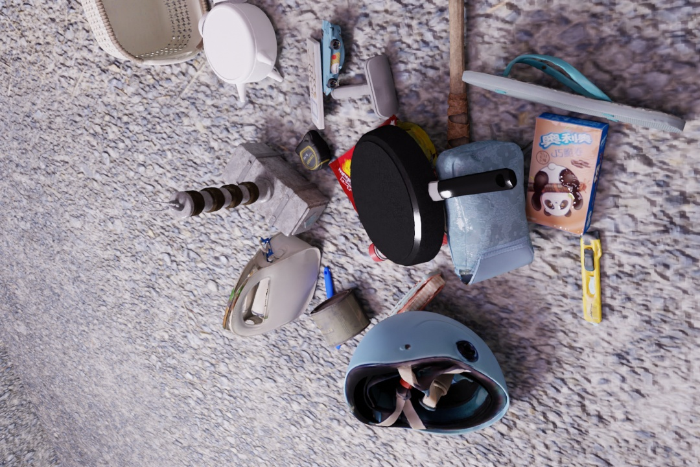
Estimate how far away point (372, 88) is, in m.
0.888
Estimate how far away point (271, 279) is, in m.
1.058
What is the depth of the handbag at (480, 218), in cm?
81.4
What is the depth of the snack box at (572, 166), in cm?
79.3
